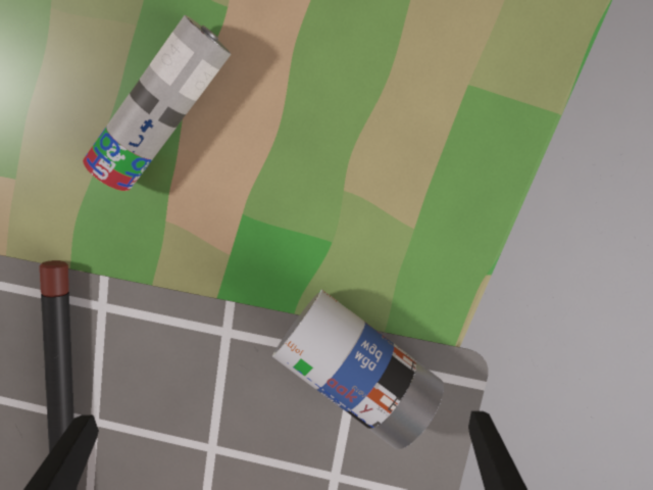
Distance of the battery at pixel (361, 371) from camera < 7.5 cm?
[A] Yes [B] No
-> B
Along the viewing direction, how far away is the marker at pixel (56, 347)?
[A] 37.0 cm [B] 22.4 cm
-> B
Camera-to-spot at pixel (114, 70) range?
[A] 20.7 cm [B] 9.7 cm
-> A
Which has the larger distance to the camera, the spot at pixel (352, 445) or the spot at pixel (408, 49)?
[A] the spot at pixel (408, 49) [B] the spot at pixel (352, 445)
-> B
